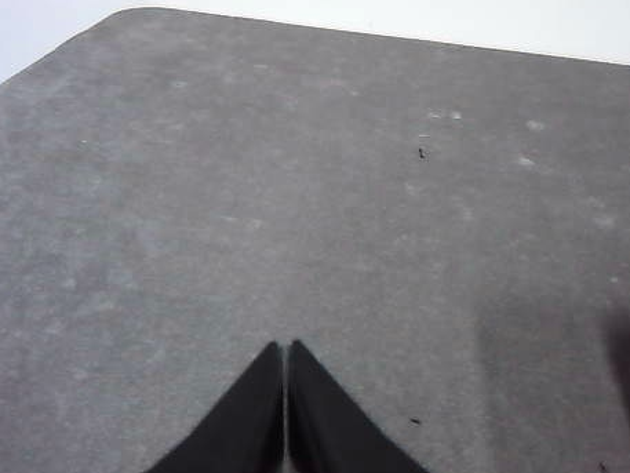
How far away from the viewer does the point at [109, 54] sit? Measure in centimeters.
approx. 58.7 centimetres
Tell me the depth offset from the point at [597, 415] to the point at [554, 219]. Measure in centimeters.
approx. 13.1 centimetres
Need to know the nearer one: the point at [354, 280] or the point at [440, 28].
the point at [354, 280]
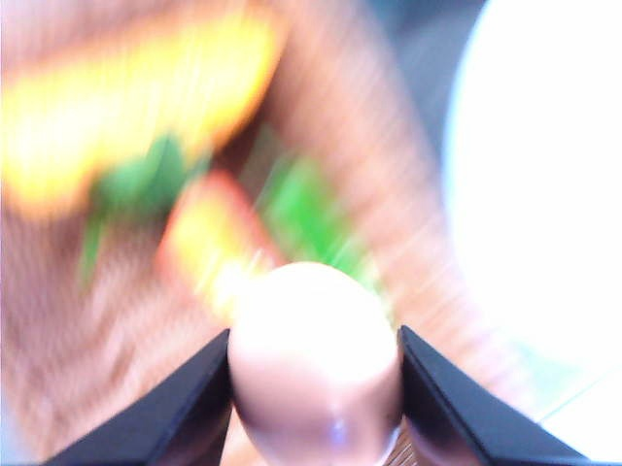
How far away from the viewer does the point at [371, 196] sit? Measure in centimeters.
approx. 22.2 centimetres
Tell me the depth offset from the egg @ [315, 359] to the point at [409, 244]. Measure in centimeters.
approx. 11.7 centimetres
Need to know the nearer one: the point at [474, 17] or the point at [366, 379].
the point at [366, 379]
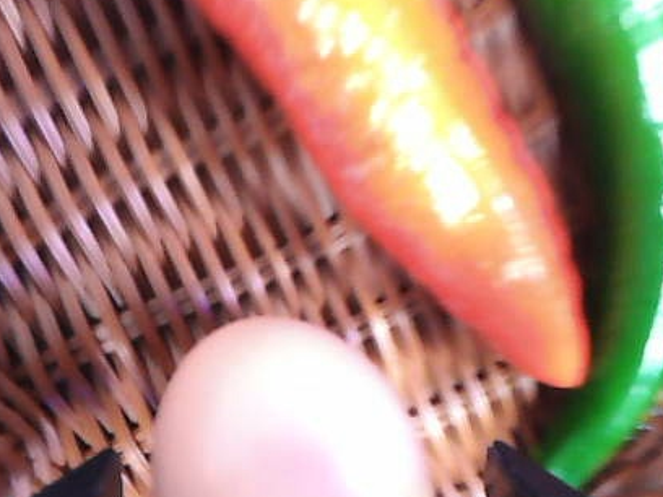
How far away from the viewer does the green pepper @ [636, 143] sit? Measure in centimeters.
approx. 12.3 centimetres
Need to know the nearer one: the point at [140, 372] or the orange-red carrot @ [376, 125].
the orange-red carrot @ [376, 125]
